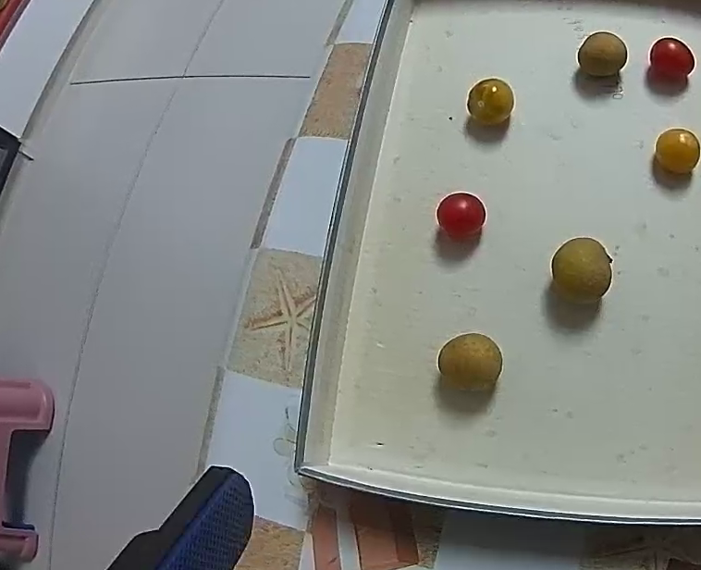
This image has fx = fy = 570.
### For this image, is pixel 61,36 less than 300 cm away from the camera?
yes

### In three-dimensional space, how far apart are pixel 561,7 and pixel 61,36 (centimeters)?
141.9 cm

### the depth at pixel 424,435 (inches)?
9.8 in

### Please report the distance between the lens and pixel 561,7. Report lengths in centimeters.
28.3 cm

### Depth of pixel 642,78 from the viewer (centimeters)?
25.7 cm

